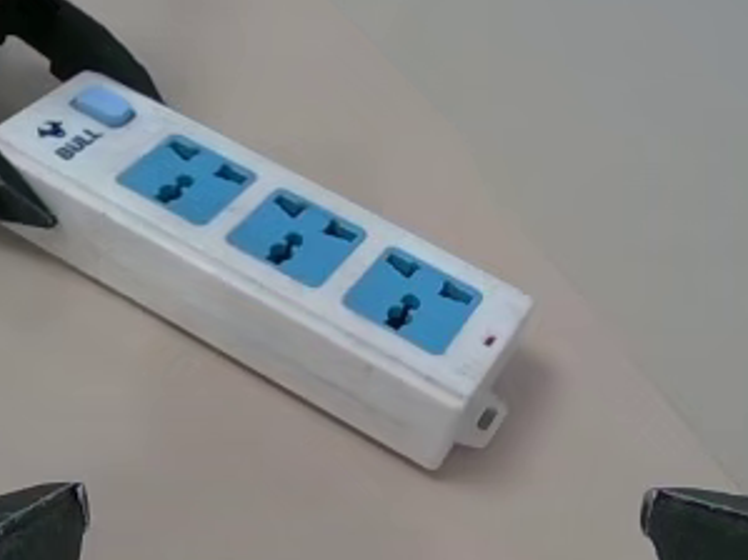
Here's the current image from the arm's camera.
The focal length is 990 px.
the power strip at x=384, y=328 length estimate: 177 mm
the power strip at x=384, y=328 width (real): 63 mm
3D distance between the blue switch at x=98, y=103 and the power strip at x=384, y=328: 127 mm
